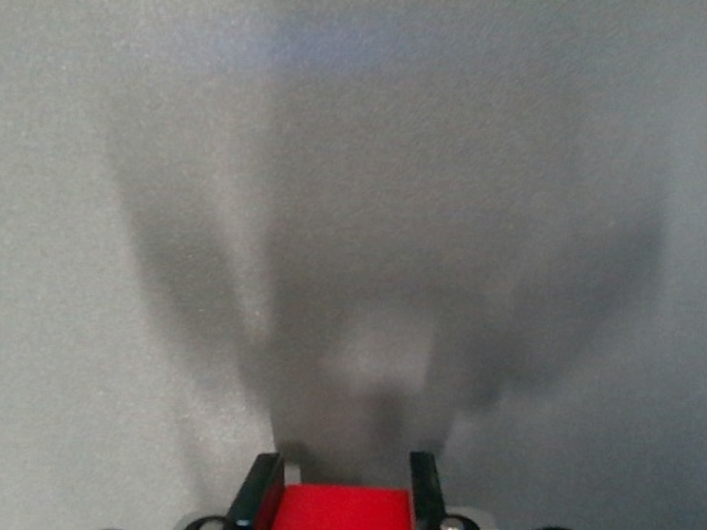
- Say the depth of pixel [532, 96]. A rough figure will do.
- Around 0.14 metres
- Not the pixel distance, the real one: how far is pixel [146, 353] from pixel [2, 89]? A rough figure will do.
- Around 0.07 metres
- How far is pixel [2, 89] from me, looking through this camera? A rough figure will do.
- Around 0.14 metres
- Let me check the distance from pixel [532, 96] to pixel [518, 60]. A rough figure will do.
- Around 0.01 metres
- Pixel [139, 317] is how far from the camera? A rough figure will do.
- Around 0.15 metres
- Estimate the camera's range to pixel [518, 60]. A rough figure will do.
- Around 0.14 metres
